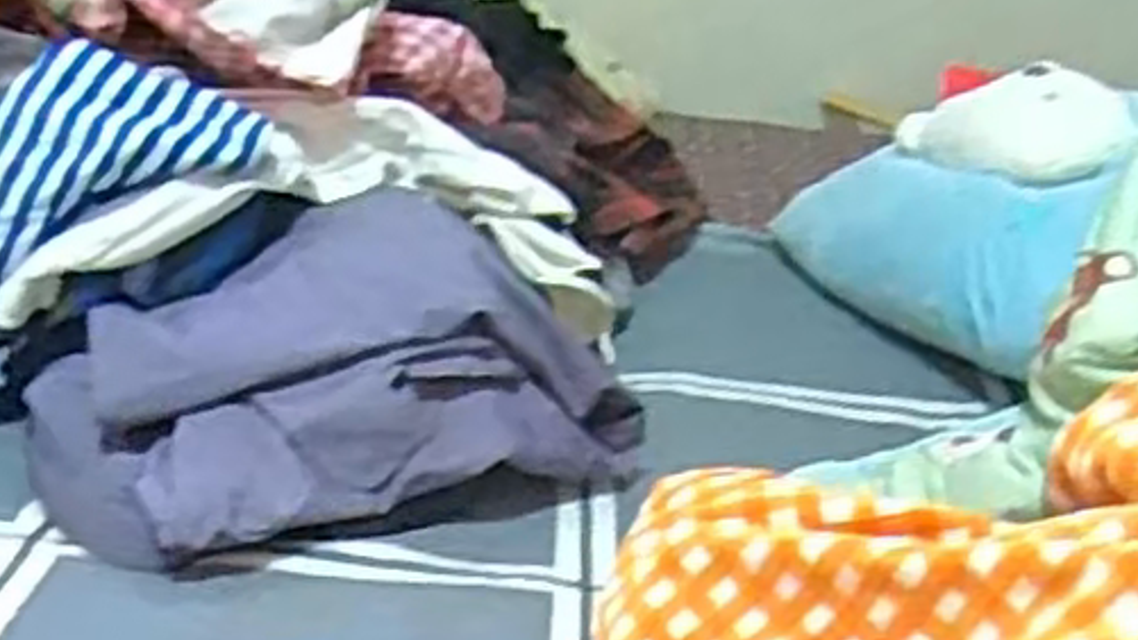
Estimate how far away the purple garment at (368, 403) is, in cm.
98.3
